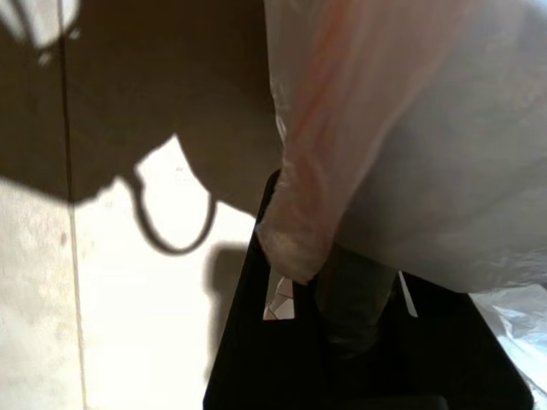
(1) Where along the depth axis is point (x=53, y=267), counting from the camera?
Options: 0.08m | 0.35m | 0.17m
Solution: 0.35m
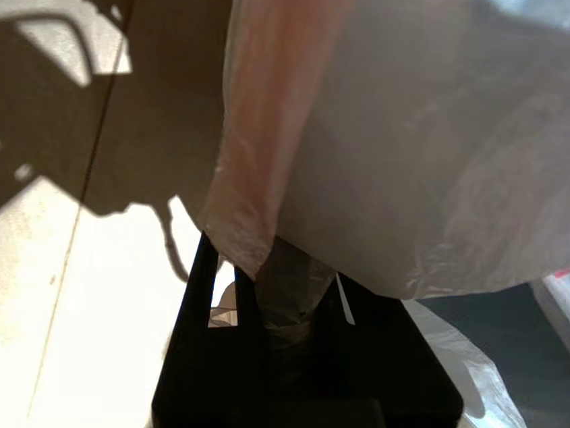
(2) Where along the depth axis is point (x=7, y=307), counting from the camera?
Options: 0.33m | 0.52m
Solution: 0.33m
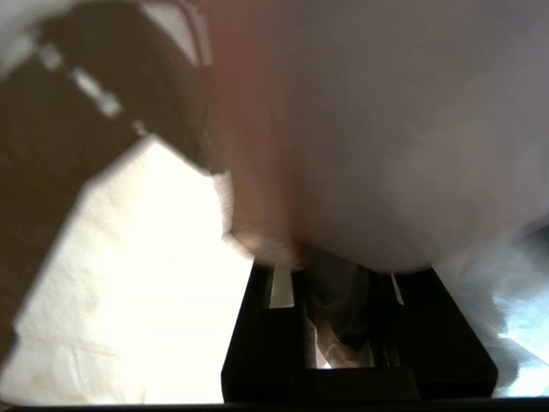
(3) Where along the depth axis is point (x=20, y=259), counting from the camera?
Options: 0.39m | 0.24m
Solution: 0.39m
